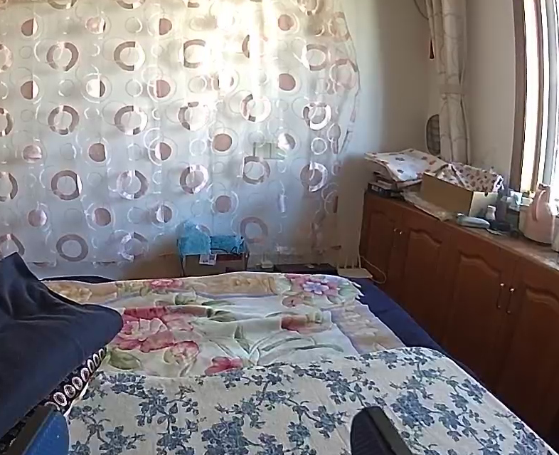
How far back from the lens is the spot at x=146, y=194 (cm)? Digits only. 204
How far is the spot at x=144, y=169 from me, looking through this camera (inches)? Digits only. 79
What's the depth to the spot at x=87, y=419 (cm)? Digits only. 39
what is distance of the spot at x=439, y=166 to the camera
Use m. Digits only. 2.09
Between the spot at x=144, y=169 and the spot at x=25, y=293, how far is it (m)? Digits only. 1.69
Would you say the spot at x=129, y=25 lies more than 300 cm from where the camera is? No.
